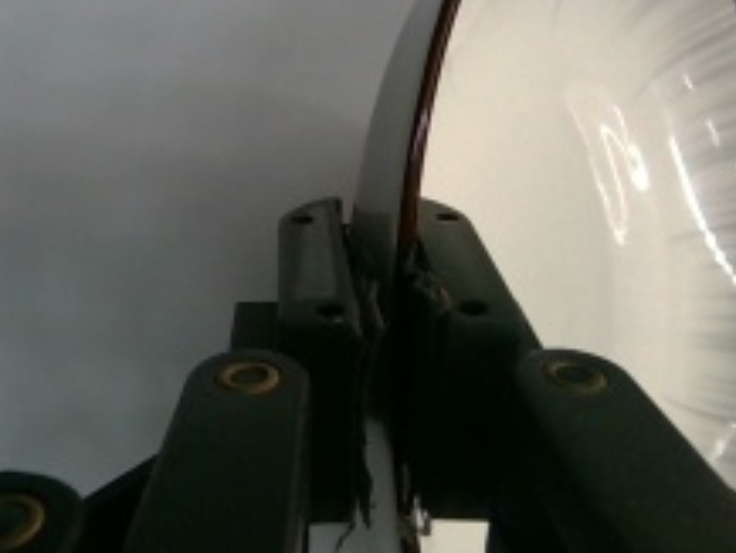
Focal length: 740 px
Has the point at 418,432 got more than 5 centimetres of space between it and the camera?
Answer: Yes
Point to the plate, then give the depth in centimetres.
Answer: 602,208, 21.1 centimetres
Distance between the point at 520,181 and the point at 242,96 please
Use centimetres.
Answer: 7.5 centimetres
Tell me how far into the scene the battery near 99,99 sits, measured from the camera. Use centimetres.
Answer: Not in view
